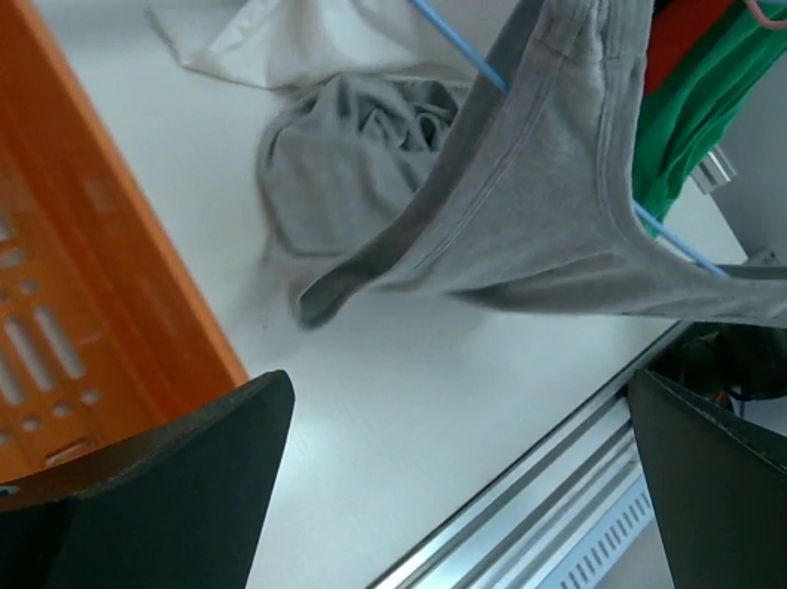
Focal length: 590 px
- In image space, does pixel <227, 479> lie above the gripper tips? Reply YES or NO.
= NO.
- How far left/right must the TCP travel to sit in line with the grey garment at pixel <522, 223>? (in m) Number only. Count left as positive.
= -0.029
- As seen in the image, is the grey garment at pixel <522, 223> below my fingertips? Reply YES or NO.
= NO.
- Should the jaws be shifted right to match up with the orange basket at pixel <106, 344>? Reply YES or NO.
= NO.
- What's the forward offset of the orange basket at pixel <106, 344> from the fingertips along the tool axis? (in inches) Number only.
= 5.3
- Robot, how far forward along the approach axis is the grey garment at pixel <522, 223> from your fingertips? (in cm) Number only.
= 12.7
